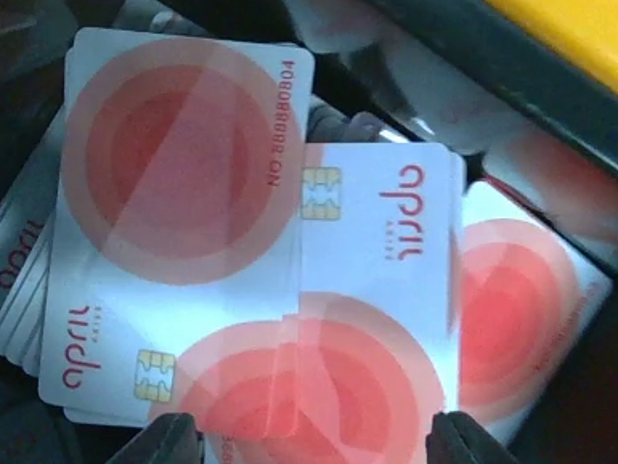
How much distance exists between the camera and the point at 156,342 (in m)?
0.141

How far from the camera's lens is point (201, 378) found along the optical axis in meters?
0.141

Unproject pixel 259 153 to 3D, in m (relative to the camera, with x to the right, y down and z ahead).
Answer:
(-0.011, -0.017, 0.137)

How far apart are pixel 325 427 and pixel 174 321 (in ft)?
0.134

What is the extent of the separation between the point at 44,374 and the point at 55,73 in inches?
2.81

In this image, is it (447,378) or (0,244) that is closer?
(447,378)

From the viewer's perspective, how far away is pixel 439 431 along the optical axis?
91mm

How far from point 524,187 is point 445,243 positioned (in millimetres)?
21

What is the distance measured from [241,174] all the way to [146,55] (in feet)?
0.112

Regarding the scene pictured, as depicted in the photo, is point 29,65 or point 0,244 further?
point 0,244

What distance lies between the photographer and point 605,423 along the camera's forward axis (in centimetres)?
14.5

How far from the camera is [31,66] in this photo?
138mm

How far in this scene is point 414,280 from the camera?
0.436 feet

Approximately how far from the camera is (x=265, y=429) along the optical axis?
140 mm

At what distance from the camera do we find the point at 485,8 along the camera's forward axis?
0.087 m

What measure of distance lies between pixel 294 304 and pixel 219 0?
7.5 centimetres

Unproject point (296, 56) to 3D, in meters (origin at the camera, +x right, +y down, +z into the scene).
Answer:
(-0.003, -0.038, 0.135)

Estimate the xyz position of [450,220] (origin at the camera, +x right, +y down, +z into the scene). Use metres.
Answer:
(0.029, -0.002, 0.131)

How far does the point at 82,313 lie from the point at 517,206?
0.344 feet

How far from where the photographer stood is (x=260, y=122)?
0.449 ft
